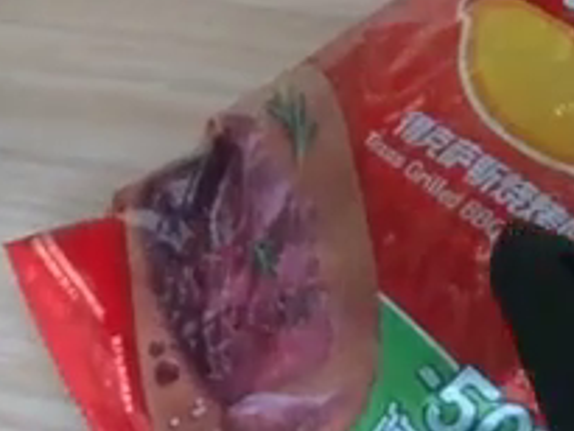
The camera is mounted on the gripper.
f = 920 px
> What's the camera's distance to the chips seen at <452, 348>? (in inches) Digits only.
6.5
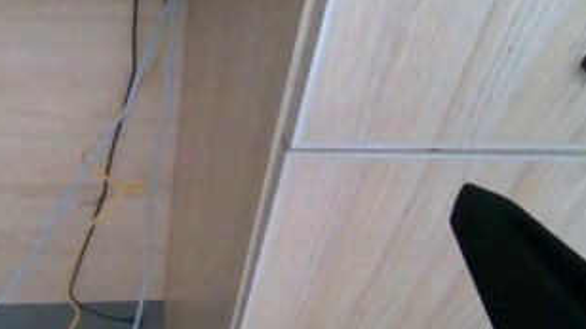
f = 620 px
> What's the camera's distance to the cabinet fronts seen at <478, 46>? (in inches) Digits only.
14.5
